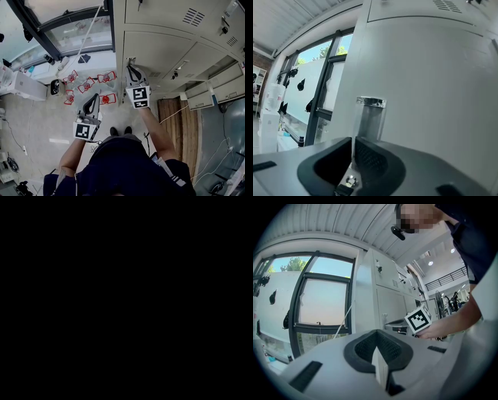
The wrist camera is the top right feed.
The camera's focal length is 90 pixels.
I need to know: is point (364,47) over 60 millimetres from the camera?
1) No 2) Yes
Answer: 2) Yes
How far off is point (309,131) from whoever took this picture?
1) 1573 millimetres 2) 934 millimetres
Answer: 2) 934 millimetres
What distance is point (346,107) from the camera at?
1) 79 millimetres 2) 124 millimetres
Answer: 2) 124 millimetres
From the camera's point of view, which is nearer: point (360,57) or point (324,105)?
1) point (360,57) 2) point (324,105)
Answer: 1) point (360,57)
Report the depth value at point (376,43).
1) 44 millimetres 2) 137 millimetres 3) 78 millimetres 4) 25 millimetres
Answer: 2) 137 millimetres
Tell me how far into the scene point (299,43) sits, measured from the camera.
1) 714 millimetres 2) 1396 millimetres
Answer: 2) 1396 millimetres
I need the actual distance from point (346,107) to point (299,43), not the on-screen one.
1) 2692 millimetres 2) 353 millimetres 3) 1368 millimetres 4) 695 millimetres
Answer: 1) 2692 millimetres
